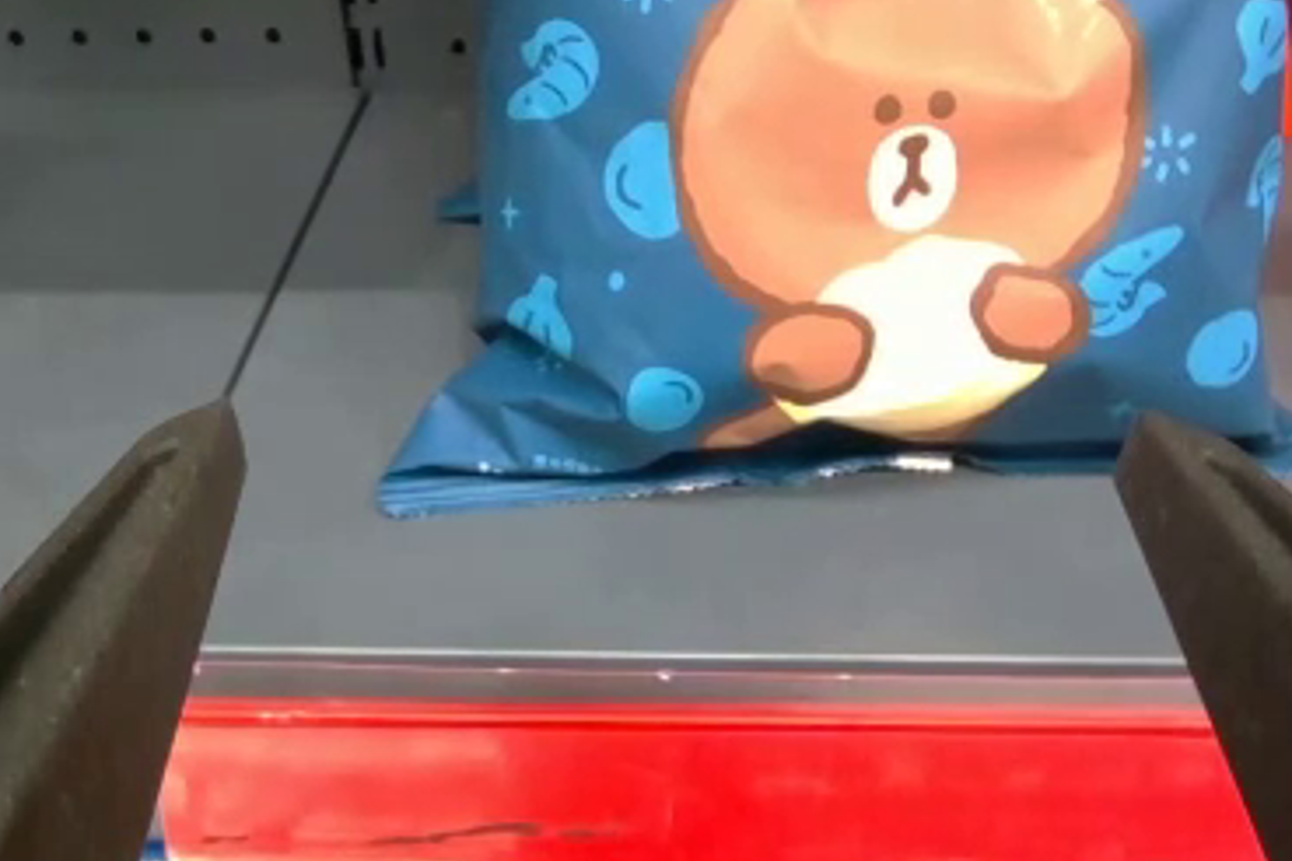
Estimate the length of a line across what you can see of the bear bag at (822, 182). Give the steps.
Actual size ≈ 16.0 cm
Endpoints: (481, 182), (1279, 182)
Size in the image = 1279 − 481 = 798 px
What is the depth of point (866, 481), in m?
0.259
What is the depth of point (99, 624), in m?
0.090
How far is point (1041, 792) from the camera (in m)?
0.213
